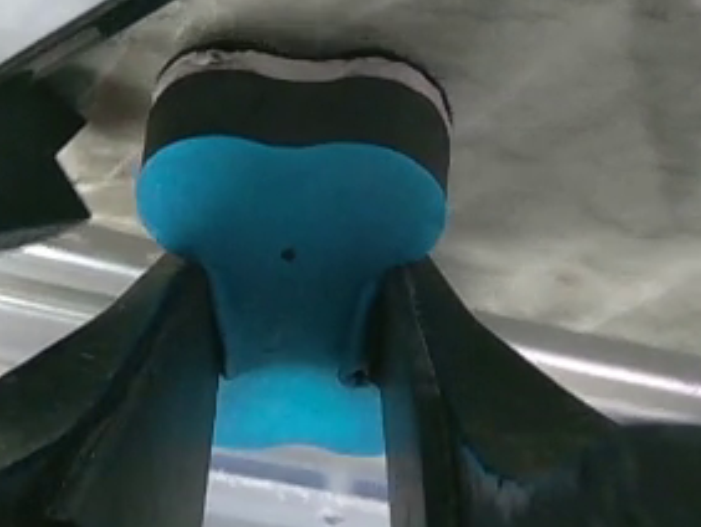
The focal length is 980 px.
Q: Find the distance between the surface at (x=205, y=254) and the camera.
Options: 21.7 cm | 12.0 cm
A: 12.0 cm
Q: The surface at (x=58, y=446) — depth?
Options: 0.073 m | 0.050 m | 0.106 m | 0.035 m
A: 0.073 m
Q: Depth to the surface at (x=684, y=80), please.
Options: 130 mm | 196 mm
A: 130 mm
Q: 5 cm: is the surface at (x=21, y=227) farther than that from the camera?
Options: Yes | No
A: Yes
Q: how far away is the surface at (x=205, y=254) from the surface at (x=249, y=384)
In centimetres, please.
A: 2.4 cm.
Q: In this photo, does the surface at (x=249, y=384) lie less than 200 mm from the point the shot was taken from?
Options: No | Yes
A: Yes
